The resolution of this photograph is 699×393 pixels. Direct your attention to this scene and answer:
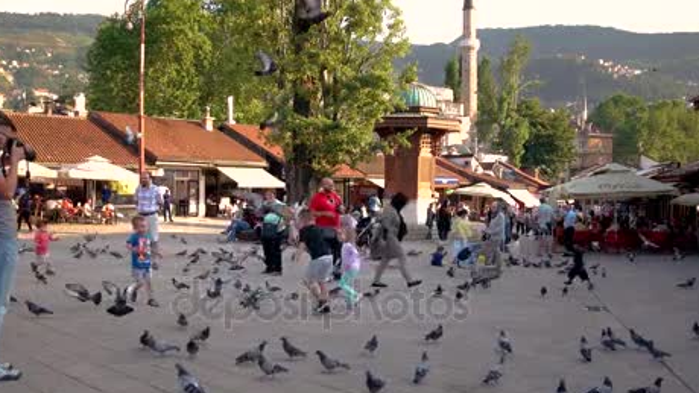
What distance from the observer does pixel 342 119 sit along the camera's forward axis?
759 inches

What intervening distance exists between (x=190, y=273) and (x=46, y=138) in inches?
880

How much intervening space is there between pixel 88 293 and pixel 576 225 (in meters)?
16.6

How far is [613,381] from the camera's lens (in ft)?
19.2

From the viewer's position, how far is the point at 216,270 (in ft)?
39.6

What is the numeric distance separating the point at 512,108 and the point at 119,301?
60.6 m

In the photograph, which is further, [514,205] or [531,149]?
[531,149]

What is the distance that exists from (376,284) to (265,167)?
91.6 feet

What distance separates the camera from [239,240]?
67.5ft

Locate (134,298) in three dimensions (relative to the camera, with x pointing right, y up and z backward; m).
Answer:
(-2.85, -1.35, -8.91)

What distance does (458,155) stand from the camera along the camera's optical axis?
2076 inches

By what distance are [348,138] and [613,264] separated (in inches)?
294

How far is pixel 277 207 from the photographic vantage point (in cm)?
1496

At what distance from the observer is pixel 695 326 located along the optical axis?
7.75 meters

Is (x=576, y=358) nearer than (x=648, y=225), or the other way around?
(x=576, y=358)

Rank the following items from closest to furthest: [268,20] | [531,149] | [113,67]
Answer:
[268,20], [113,67], [531,149]

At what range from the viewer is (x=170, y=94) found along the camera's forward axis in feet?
145

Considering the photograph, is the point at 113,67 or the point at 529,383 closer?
the point at 529,383

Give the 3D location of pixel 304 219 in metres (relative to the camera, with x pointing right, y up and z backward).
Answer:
(-0.63, -0.32, -9.50)

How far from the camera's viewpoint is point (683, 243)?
20414 mm

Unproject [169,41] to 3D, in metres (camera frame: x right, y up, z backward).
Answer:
(-11.51, 9.90, -43.27)

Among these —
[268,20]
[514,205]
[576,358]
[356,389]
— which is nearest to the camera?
[356,389]

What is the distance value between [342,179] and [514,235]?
1510 centimetres
